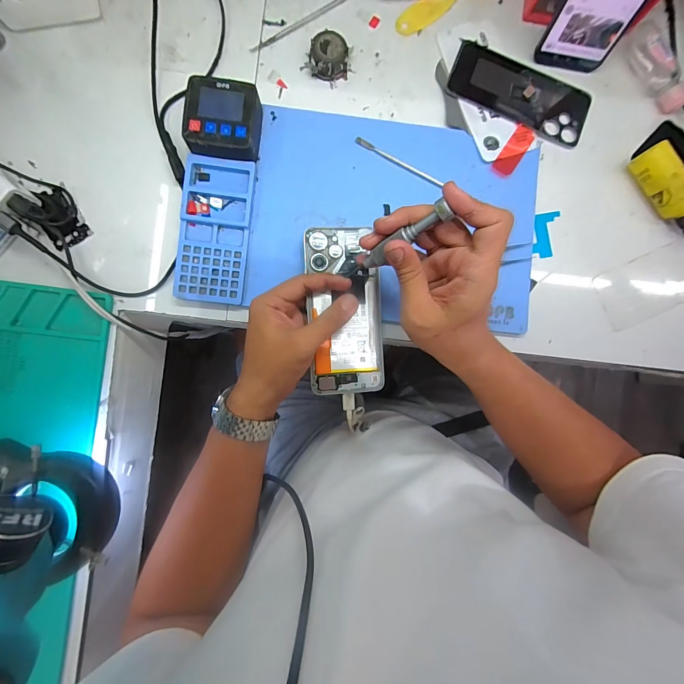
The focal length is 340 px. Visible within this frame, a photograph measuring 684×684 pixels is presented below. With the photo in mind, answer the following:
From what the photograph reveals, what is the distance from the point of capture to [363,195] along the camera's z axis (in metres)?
0.375

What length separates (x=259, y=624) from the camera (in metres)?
0.221

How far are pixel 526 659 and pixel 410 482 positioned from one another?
0.152 metres

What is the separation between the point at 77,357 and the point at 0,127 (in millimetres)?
265

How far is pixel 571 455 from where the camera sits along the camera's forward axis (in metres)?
0.314

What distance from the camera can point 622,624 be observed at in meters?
0.177

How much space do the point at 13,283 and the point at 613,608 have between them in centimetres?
56.1

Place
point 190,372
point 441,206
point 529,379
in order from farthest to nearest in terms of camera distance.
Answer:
point 190,372 → point 529,379 → point 441,206

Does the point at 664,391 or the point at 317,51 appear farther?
the point at 664,391

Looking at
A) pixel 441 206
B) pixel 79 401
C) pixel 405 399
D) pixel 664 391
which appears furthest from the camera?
pixel 664 391

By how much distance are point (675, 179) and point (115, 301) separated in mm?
606

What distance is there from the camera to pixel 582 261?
392 millimetres

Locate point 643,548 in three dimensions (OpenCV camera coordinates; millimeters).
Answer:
(217, 148, 246)

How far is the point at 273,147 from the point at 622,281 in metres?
0.418

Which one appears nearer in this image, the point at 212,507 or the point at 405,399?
the point at 212,507

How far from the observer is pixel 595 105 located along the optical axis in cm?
39.5

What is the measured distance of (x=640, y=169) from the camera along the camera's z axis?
0.377 meters

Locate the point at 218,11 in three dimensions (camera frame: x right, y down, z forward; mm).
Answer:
(-137, -364, 377)

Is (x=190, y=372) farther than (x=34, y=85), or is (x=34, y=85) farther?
(x=190, y=372)

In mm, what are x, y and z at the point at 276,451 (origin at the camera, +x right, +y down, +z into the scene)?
(-100, 167, 520)

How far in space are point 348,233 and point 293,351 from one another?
138mm

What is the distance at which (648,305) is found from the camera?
38.9 cm

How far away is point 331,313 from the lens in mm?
311
